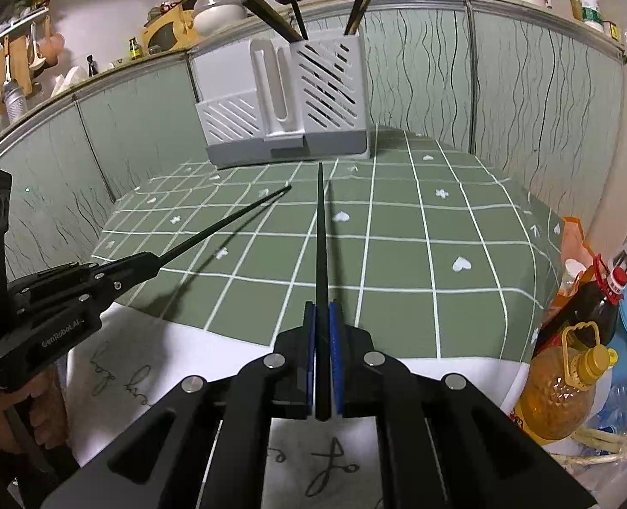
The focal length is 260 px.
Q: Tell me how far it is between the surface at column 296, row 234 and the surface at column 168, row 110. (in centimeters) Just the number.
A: 84
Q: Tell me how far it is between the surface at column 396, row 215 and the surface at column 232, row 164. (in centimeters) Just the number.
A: 26
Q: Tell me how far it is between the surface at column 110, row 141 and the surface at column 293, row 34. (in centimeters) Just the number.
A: 68
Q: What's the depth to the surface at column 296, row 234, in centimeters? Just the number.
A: 22
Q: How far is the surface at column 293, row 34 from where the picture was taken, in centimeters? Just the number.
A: 22
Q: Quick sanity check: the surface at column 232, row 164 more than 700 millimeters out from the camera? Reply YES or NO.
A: NO.
